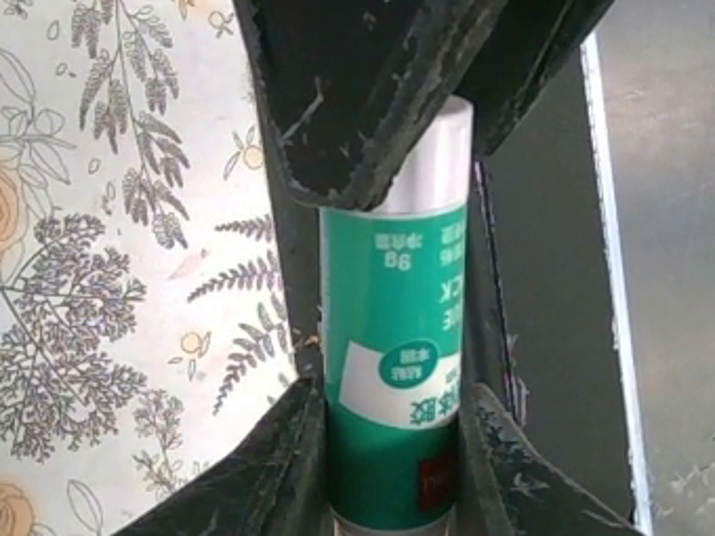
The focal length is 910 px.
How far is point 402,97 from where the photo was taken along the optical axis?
0.306 ft

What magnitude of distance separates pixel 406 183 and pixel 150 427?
24.7 centimetres

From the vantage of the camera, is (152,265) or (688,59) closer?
(152,265)

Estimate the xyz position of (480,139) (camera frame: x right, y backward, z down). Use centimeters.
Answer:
(1.6, -11.9, -1.7)

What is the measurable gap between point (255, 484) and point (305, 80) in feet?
0.15

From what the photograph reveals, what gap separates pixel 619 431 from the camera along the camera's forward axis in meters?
0.41

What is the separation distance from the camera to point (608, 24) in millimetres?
407

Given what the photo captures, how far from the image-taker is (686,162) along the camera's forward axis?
0.43 m

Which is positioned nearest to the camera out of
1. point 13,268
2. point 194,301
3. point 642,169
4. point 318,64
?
point 318,64

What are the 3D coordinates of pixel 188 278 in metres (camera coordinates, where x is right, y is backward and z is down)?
(-0.062, -0.337, 0.004)

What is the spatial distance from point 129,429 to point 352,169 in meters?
0.25

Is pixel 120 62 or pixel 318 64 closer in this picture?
pixel 318 64

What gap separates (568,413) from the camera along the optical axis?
39.9 centimetres

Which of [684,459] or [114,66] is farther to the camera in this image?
[684,459]

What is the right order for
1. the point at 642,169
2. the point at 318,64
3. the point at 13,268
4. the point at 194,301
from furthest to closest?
the point at 642,169, the point at 194,301, the point at 13,268, the point at 318,64

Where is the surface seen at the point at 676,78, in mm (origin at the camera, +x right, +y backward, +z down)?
(152, -423, -90)

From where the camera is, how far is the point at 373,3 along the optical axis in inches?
3.56

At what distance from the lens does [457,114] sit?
0.359ft

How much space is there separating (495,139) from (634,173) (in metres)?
0.32

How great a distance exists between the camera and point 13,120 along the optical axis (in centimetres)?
31.4

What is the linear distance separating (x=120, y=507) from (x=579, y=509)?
26.9 cm

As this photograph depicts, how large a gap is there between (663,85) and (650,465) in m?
0.18

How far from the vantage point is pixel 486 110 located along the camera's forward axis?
116mm
